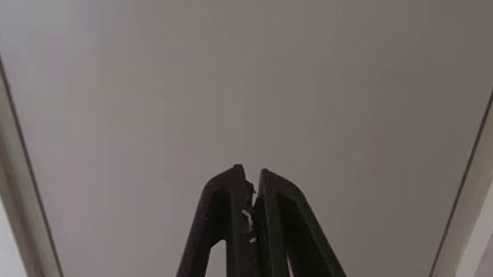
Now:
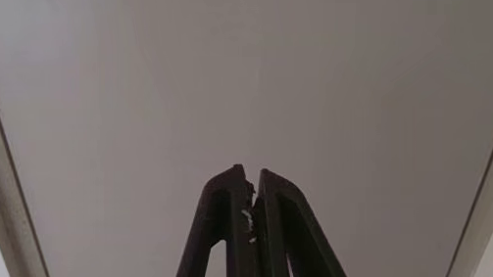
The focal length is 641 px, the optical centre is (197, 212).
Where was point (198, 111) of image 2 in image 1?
[199, 85]
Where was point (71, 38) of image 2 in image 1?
[79, 14]
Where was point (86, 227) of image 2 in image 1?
[92, 201]
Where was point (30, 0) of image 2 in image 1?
out of view
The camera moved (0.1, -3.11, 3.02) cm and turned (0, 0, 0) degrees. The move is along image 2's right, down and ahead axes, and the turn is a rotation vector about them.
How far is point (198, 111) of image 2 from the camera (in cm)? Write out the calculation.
Match in image 1: (199, 85)
Lens distortion: small
Corrected for the turn = (199, 85) rotated by (0, 0, 0) degrees = (199, 85)
Shift in y = 85 − 111 = -26 px
Pixels from centre = 85 − 212 = -127 px
Depth = (focal length × move down − pixels from centre × move ahead) / shift = (641 × (-3.11) − (-127) × 3.02) / (-26) = (-1993.51 − (-383.54)) / (-26) = -1609.97 / (-26) = 61.9 cm
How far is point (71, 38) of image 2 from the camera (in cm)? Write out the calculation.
Match in image 1: (79, 14)
Lens distortion: small
Corrected for the turn = (79, 14) rotated by (0, 0, 0) degrees = (79, 14)
Shift in y = 14 − 38 = -24 px
Pixels from centre = 14 − 212 = -198 px
Depth = (focal length × move down − pixels from centre × move ahead) / shift = (641 × (-3.11) − (-198) × 3.02) / (-24) = (-1993.51 − (-597.96)) / (-24) = -1395.55 / (-24) = 58.1 cm
